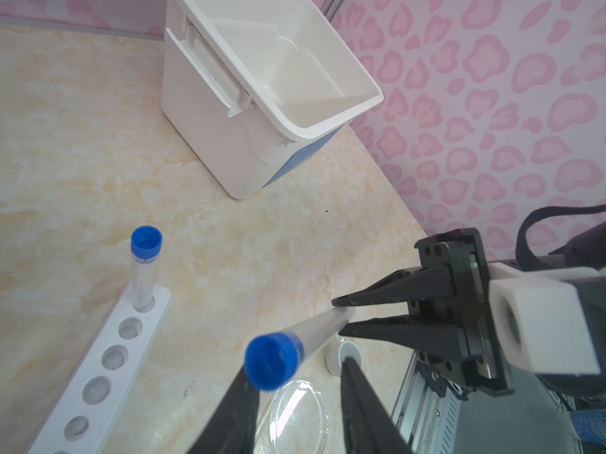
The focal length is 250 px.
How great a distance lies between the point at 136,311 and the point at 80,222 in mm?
125

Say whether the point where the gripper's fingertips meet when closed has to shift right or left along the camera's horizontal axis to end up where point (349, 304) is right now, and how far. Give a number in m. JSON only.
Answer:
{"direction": "right", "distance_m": 0.036}

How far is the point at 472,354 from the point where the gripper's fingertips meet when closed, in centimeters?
13.2

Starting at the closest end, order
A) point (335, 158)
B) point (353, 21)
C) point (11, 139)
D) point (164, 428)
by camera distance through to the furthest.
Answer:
point (164, 428)
point (11, 139)
point (335, 158)
point (353, 21)

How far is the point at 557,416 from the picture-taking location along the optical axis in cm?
70.7

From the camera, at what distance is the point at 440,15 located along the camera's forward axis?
0.60 metres

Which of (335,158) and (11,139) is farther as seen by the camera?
(335,158)

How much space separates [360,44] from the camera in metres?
0.72

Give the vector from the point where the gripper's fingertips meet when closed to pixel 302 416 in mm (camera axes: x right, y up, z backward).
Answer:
(2, -169, -221)

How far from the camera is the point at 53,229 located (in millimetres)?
251

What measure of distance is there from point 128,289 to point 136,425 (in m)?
0.12

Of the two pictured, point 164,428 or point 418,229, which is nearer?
point 164,428

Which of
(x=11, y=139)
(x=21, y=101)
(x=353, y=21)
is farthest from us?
(x=353, y=21)

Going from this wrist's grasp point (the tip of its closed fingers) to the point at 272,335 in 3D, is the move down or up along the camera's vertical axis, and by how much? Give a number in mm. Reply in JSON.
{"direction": "up", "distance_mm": 20}

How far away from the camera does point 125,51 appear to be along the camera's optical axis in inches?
15.58

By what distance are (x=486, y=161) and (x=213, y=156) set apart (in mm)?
663

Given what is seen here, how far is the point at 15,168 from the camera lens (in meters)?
0.25

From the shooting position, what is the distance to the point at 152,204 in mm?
318

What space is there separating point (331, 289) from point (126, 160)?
1.136ft

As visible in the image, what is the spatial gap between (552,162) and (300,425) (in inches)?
28.53

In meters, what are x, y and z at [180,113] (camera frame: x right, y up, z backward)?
(-0.171, 0.149, -0.353)

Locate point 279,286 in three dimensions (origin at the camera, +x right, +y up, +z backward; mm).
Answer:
(-36, -83, -376)

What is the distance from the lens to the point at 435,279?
0.569ft

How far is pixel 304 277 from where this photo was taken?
1.347 feet

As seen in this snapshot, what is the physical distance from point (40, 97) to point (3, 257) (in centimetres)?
19.1

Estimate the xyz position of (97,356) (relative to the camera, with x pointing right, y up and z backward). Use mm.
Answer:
(-160, -94, -195)

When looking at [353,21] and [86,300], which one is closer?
[86,300]
